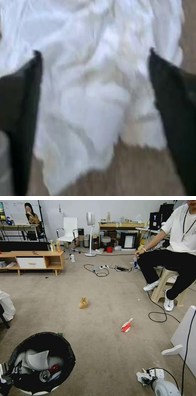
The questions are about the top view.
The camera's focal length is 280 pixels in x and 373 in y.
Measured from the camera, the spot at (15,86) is 9.5 centimetres away.
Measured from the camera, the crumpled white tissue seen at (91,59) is 13.1 centimetres away.
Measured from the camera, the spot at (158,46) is 13.7 centimetres away.
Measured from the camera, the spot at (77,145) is 12.9 centimetres away.
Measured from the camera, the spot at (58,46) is 13.0 centimetres away.
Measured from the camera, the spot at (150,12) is 13.4 centimetres away.
